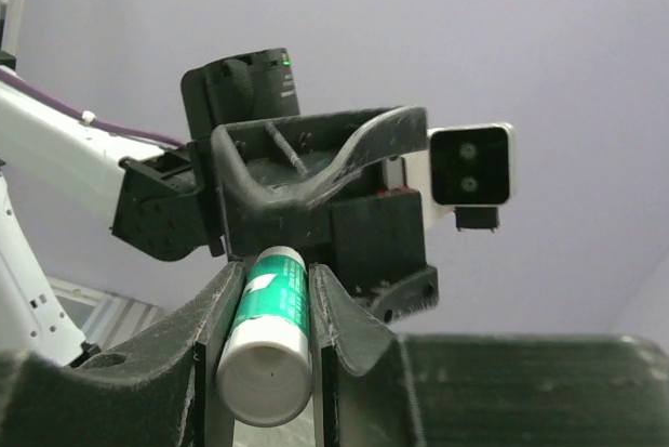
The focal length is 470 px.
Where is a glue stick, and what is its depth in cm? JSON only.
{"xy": [264, 365], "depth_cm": 9.4}
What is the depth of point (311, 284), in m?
0.126
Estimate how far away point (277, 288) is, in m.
0.120
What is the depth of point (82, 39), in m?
0.609
